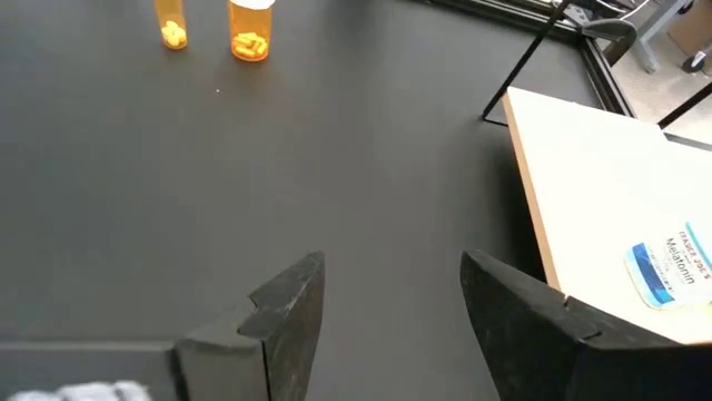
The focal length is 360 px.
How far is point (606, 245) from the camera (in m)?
0.288
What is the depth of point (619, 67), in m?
2.375
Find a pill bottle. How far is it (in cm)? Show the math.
Location: (248, 37)
Edges: (229, 30), (270, 30)
Apparent size = 270 - 229 = 41 px
True size ≈ 3.9 cm
Depth = focal length * true size / apparent size = 360 * 3.9 / 41 = 34.2 cm
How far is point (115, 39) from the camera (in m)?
0.337
